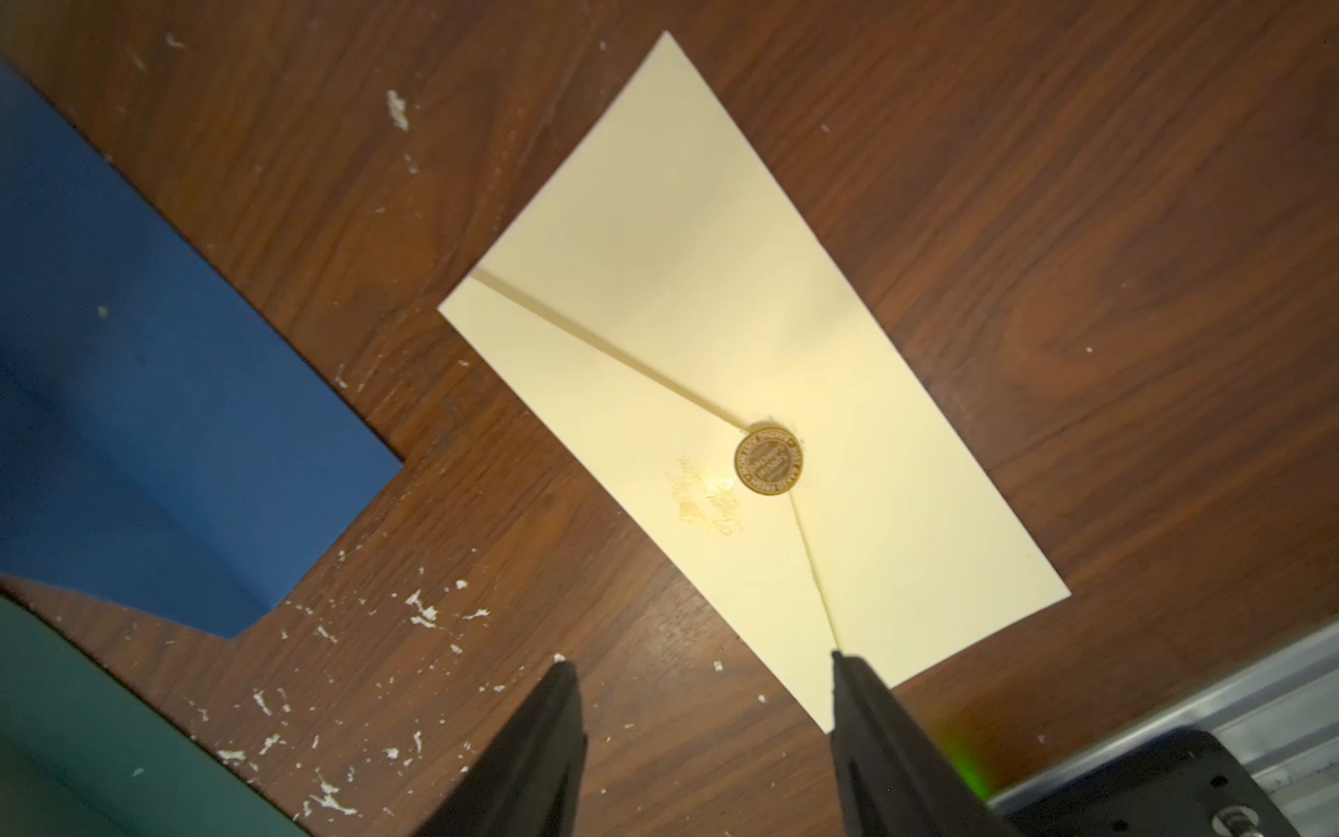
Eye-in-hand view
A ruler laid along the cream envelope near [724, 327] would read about 0.222 metres.
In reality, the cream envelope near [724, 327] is 0.112 metres wide.
